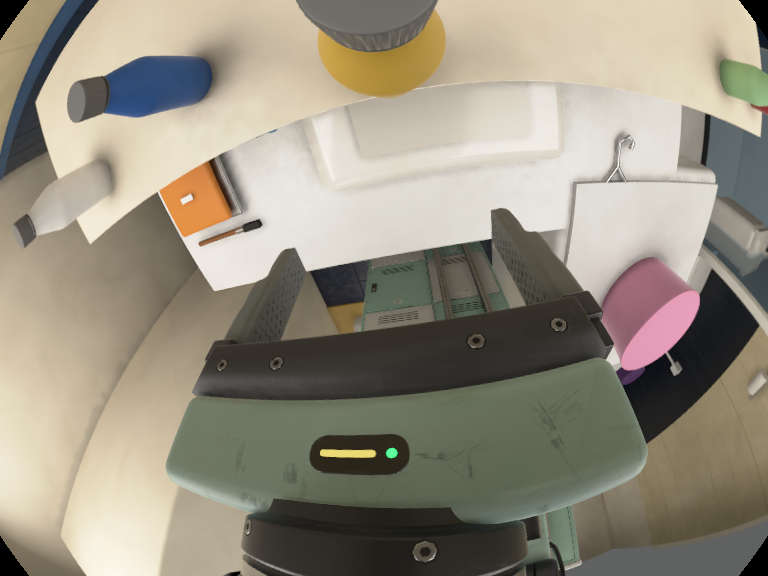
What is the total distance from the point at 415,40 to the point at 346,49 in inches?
0.95

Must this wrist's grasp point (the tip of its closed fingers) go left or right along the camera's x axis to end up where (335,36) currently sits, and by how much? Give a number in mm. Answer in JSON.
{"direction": "left", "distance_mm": 17}

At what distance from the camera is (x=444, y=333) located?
0.206ft

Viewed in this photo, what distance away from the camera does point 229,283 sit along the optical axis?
91.0 centimetres

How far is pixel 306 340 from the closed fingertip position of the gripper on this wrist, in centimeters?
9.2

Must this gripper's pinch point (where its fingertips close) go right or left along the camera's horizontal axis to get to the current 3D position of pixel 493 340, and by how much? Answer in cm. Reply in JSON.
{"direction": "right", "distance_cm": 2.0}

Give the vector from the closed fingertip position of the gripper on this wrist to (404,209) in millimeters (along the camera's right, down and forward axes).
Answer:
(51, -187, 574)

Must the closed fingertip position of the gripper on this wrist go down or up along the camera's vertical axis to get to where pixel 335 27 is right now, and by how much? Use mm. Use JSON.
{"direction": "up", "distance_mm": 33}

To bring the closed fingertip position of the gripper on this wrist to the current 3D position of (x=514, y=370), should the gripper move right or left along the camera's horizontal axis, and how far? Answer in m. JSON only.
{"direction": "right", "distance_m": 0.022}

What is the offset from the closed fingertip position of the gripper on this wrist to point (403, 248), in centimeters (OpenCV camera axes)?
(5.3, -9.1, 65.2)

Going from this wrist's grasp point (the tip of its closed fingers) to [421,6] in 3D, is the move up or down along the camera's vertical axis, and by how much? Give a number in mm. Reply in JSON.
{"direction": "up", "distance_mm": 37}

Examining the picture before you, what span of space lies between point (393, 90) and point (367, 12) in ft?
0.248

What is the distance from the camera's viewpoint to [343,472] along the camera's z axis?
41 millimetres

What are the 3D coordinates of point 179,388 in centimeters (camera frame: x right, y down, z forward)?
(-85.0, 41.8, 87.1)

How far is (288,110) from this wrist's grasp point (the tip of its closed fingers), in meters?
0.202

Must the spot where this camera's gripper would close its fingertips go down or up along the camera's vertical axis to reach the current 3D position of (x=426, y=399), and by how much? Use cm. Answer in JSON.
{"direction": "down", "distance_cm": 4.7}

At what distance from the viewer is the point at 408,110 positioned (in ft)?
1.566

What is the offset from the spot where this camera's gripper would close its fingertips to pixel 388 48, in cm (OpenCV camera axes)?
(-0.3, -4.6, -9.0)

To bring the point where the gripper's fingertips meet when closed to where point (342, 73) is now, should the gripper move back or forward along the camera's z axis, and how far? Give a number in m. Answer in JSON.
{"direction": "back", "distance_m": 0.056}

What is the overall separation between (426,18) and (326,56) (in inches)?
2.53
